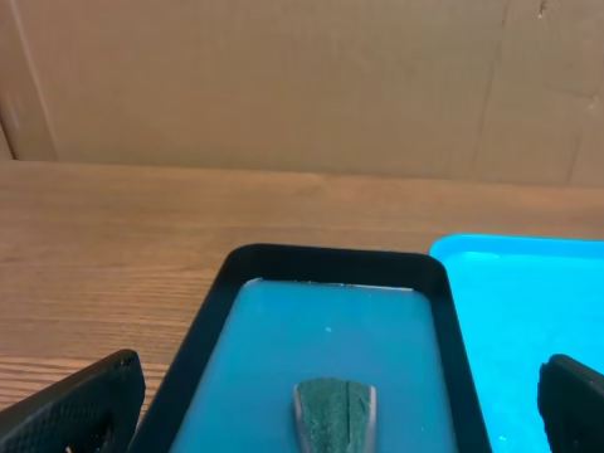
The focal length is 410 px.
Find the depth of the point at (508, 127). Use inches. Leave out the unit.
21.5
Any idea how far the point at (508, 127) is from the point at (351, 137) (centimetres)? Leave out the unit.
22.2
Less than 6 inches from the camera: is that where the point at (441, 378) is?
No
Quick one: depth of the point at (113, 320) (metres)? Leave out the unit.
0.354
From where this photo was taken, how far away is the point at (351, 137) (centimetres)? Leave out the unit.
58.6
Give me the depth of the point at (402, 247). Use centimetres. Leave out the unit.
43.5
